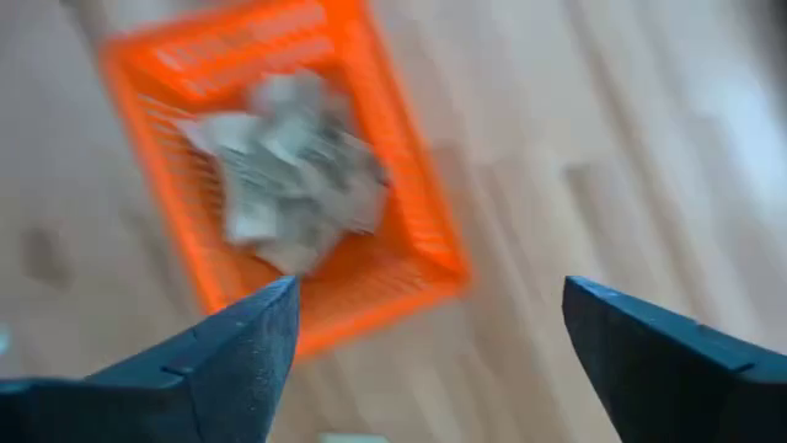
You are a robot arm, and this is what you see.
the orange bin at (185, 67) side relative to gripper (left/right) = Left
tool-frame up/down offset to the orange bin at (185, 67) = 5.9 cm up
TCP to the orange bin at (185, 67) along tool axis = 10.7 cm
